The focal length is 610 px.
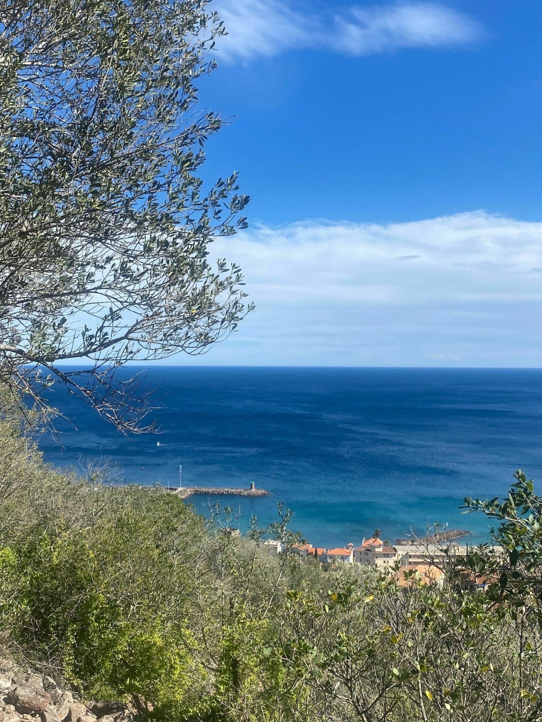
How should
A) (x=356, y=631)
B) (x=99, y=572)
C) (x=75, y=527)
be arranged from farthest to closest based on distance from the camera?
(x=75, y=527), (x=99, y=572), (x=356, y=631)

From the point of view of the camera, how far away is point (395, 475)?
210ft

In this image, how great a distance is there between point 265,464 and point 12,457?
57.5m

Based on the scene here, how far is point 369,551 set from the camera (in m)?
26.3

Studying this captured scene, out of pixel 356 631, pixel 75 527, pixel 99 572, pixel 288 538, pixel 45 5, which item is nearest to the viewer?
pixel 45 5

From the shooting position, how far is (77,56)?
630 cm

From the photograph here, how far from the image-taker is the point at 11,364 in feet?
20.8

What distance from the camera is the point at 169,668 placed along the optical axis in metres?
10.1

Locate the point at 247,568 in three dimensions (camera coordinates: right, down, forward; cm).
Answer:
(-82, 720, 2122)

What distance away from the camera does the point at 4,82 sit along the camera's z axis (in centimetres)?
555

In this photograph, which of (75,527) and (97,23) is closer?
(97,23)

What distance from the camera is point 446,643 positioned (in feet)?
15.6

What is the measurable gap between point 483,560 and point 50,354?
444 centimetres

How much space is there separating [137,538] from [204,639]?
12.5 feet

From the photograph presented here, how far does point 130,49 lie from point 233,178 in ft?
5.15

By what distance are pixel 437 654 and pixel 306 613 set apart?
1171 mm

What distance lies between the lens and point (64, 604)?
11.6 meters

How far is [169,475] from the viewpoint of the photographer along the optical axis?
6158 centimetres

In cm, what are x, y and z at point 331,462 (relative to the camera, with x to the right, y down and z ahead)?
(710, 1187, 7161)

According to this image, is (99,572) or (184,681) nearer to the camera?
(184,681)

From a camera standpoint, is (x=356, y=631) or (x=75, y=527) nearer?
(x=356, y=631)

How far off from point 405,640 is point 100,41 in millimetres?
6054

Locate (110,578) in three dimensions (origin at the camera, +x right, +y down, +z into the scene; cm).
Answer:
(-316, 428, 1207)
